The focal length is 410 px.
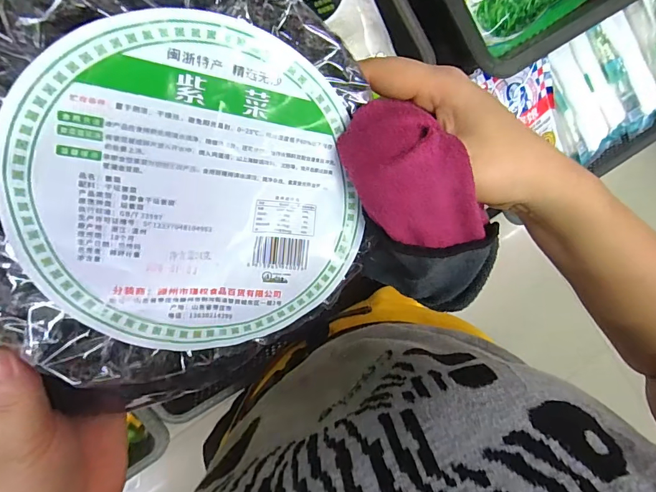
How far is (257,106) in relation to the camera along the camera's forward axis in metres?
0.185

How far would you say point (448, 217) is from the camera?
0.201 m

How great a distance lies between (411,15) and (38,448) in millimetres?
440

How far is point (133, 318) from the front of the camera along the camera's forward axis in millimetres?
195

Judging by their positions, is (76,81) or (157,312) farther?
(157,312)

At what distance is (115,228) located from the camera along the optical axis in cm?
18.2

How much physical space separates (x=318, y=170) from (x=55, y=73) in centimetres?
10.4

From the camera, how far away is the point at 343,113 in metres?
0.198

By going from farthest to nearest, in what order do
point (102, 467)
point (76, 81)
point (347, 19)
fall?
1. point (347, 19)
2. point (102, 467)
3. point (76, 81)

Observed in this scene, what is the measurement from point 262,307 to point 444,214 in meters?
0.101

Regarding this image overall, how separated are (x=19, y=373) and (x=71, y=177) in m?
0.091

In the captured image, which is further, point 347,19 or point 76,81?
point 347,19

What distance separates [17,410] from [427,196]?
20.3cm

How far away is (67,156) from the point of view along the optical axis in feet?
0.560

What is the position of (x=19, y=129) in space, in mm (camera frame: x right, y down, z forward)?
(-107, -41, 164)

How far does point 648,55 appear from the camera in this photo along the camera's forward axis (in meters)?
0.659

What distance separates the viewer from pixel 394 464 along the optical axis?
7.75 inches

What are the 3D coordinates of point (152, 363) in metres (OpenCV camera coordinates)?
(-0.076, 0.052, 0.199)

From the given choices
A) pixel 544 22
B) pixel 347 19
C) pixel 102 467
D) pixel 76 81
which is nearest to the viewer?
pixel 76 81

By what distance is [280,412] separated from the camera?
30.7 centimetres

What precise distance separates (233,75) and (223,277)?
0.293 feet

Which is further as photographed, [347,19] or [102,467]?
[347,19]

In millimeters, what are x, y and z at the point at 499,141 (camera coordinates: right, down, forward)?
(88, -54, 198)
